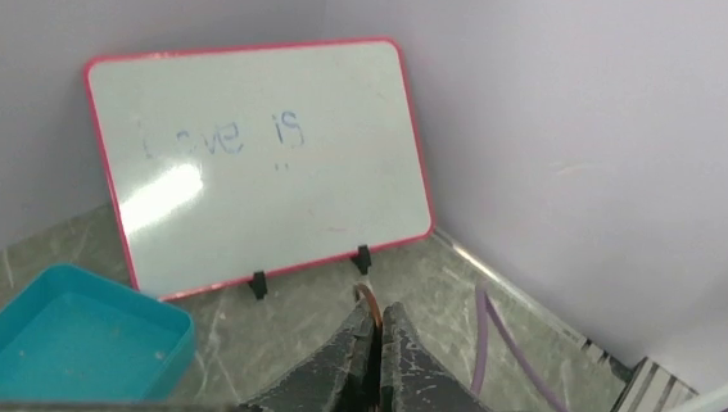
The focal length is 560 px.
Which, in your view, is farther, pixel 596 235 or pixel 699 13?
pixel 596 235

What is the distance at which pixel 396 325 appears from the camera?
0.12 meters

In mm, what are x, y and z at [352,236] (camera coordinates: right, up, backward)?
(-15, -44, -785)

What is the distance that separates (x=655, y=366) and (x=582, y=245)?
8.44 inches

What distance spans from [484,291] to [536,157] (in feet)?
0.70

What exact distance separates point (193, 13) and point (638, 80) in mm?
561

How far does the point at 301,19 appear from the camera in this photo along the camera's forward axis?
895 mm

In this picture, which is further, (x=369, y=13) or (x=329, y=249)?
(x=369, y=13)

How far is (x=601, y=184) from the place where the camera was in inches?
28.15

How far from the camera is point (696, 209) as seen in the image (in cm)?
64.3

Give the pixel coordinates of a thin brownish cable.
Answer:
[371,300]

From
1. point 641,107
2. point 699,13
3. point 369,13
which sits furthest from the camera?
point 369,13

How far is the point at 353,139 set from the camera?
2.614ft

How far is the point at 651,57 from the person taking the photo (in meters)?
0.61

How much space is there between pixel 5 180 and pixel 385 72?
0.50 meters

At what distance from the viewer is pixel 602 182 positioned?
713 mm

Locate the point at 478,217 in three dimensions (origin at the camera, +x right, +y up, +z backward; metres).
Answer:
(0.186, -0.019, -0.885)

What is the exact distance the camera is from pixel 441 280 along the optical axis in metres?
0.82
